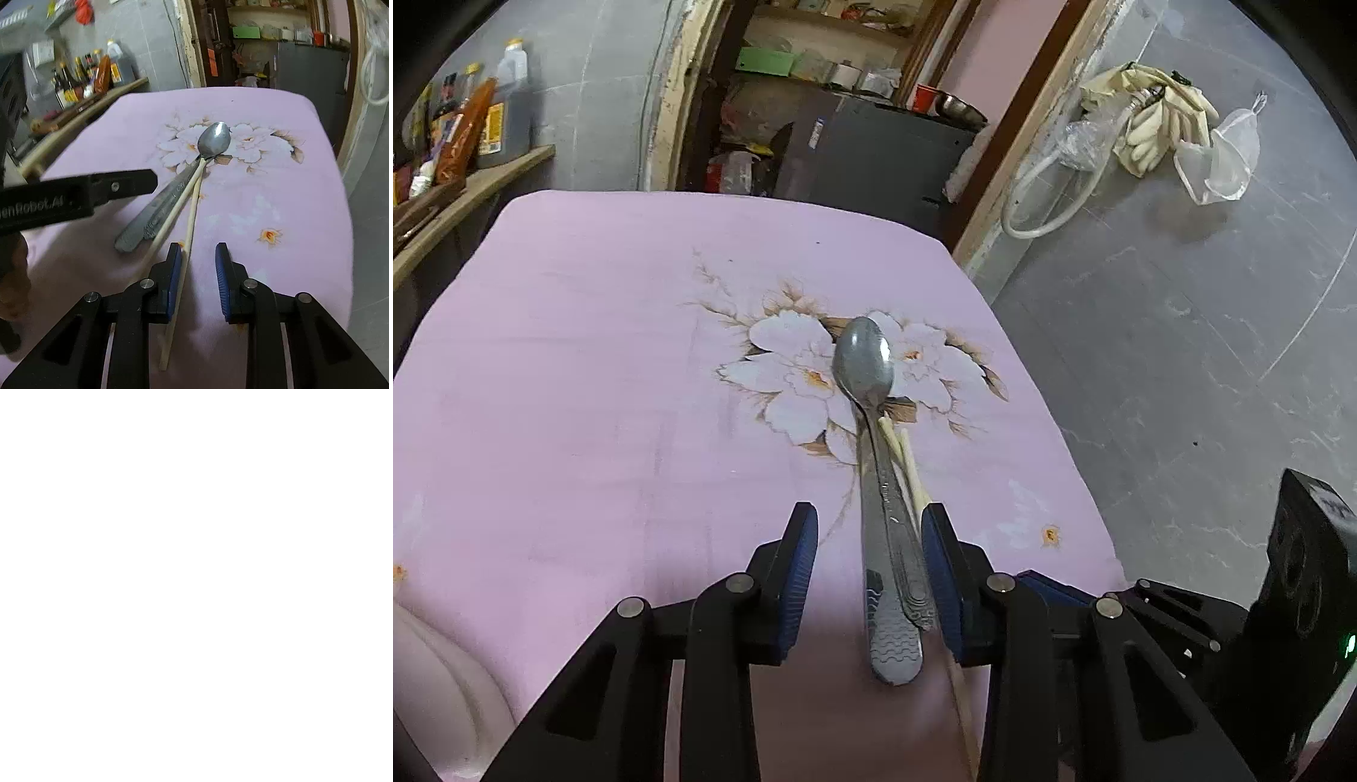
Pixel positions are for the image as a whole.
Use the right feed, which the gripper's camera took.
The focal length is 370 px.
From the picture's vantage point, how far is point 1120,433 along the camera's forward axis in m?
0.58

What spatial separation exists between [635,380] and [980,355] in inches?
9.20

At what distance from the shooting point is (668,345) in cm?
17.7

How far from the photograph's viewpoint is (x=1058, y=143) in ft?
1.55

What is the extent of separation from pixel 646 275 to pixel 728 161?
143.9 centimetres

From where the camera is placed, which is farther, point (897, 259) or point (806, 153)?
point (806, 153)

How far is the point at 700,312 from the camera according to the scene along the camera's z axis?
0.658 feet

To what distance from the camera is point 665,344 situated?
0.581 feet

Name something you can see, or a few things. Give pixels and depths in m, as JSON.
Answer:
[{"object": "chopsticks", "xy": [905, 457], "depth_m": 0.181}, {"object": "grey cabinet", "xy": [875, 157], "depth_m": 0.869}, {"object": "pink flowered tablecloth", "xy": [575, 391], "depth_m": 0.138}]

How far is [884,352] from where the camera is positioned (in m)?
0.20

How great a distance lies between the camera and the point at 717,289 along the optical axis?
0.718ft

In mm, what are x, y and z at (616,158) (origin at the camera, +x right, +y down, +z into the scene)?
(-451, -470, 421)

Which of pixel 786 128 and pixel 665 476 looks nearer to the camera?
pixel 665 476

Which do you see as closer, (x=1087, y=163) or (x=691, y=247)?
(x=691, y=247)

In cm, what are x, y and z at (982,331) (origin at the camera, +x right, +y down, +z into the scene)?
(9.6, -7.5, 29.7)

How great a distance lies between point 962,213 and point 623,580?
96.6 cm

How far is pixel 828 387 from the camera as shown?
20.1cm

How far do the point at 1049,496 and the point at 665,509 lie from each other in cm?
20.3
